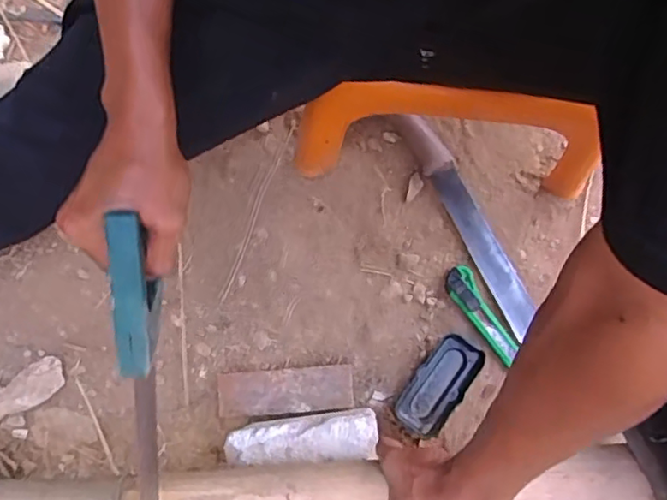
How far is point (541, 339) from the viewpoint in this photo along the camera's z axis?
0.325m

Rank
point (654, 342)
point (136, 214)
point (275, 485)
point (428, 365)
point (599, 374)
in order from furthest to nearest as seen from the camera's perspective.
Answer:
point (428, 365)
point (275, 485)
point (136, 214)
point (599, 374)
point (654, 342)

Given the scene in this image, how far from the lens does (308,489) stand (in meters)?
0.492

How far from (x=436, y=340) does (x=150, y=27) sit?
430mm

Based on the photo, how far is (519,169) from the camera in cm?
69.1

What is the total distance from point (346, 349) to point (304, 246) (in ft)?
0.404

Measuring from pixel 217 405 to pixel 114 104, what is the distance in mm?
373

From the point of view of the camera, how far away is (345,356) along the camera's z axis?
65.7 centimetres

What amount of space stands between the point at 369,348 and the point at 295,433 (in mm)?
142

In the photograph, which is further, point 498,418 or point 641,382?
point 498,418

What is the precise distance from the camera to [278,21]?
1.514 feet

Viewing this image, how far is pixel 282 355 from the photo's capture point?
66.2 cm

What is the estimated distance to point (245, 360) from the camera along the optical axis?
2.165 ft

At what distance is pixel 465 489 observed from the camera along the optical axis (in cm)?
41.7

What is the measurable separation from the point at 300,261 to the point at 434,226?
155mm

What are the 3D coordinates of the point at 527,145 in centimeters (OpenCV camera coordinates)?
(22.4, -12.1, 69.5)

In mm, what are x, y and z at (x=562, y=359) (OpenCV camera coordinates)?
(118, 56, 311)

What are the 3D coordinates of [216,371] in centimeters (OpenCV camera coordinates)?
(-12.8, 13.2, 66.0)

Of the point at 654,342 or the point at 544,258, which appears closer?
the point at 654,342

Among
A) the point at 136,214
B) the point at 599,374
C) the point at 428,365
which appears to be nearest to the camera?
the point at 599,374

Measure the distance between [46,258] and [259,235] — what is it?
0.235 m

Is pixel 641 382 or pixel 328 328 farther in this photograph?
pixel 328 328

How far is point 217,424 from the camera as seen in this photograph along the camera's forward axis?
2.120ft
